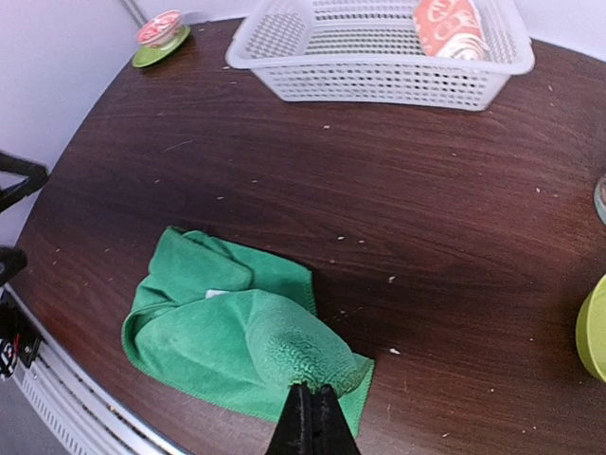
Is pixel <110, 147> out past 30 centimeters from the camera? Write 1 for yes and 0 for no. 1
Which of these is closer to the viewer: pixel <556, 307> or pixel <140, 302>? pixel <556, 307>
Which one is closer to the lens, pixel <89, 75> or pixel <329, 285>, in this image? pixel <329, 285>
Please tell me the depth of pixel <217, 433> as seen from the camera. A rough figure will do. 27 centimeters
